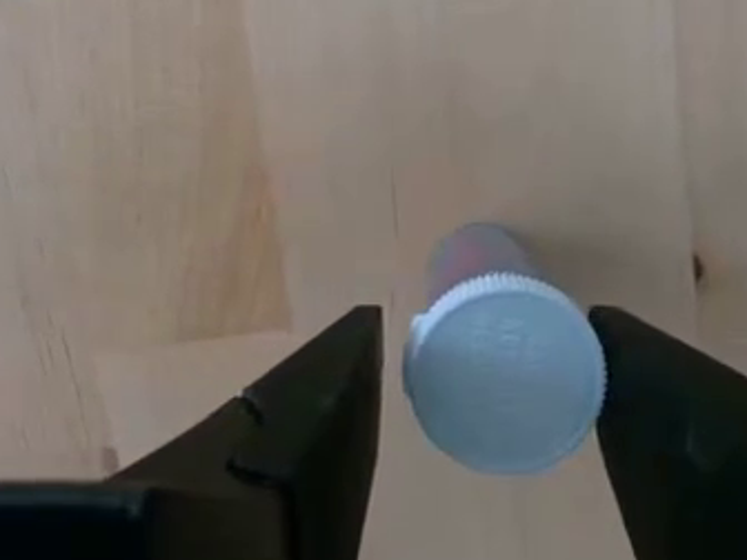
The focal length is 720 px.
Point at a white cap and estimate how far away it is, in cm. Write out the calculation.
Pixel: (503, 365)
Edges: (504, 274), (504, 472)
Apparent size = 472 - 274 = 198 px
Actual size ≈ 2.7 cm
Depth = focal length × actual size / apparent size = 720 × 2.7 / 198 = 9.8 cm
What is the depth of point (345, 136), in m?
0.159
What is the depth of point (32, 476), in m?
0.169
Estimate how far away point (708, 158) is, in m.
0.162
